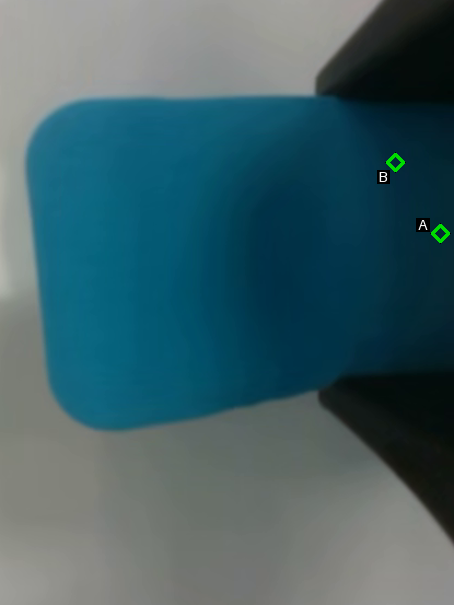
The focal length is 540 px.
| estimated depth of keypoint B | 104 millimetres. |
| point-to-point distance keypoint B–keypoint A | 17 millimetres. |
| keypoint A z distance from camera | 108 millimetres. |
